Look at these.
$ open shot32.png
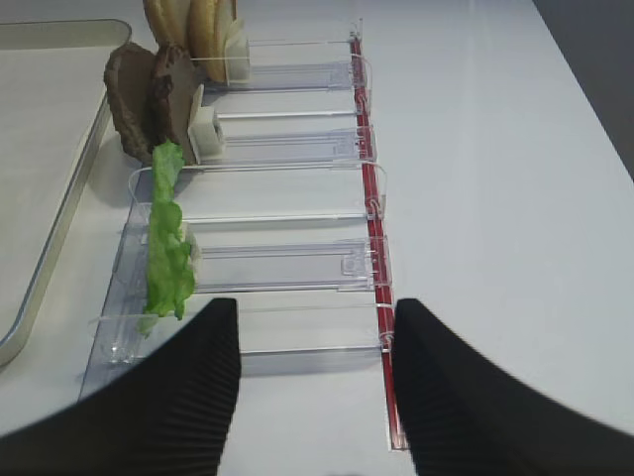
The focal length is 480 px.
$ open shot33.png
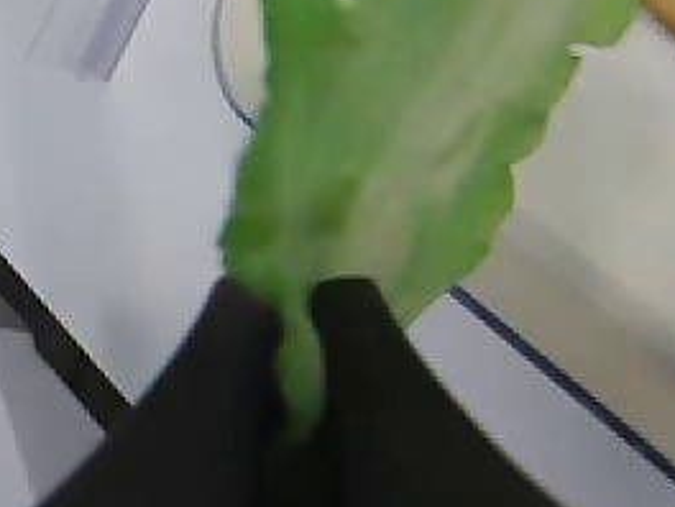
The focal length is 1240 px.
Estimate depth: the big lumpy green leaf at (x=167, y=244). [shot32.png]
Maybe 9.5 in.
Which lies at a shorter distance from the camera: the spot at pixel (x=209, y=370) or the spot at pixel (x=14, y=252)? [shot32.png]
The spot at pixel (x=209, y=370) is closer to the camera.
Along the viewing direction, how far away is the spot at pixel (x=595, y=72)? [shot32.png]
Approximately 20.3 in.
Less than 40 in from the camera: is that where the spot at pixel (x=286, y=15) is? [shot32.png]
Yes.
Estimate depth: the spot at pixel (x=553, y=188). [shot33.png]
Depth: 11.0 in.
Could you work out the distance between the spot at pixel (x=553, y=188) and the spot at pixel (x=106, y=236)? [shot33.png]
The distance is about 5.9 in.
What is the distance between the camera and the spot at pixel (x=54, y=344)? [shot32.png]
Roughly 12.1 in from the viewpoint.
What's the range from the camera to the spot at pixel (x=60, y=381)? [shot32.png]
Roughly 11.6 in from the viewpoint.
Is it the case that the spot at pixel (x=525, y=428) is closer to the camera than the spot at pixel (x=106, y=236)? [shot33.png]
Yes.
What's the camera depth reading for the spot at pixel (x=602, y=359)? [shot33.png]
The spot at pixel (x=602, y=359) sits about 10.5 in away.
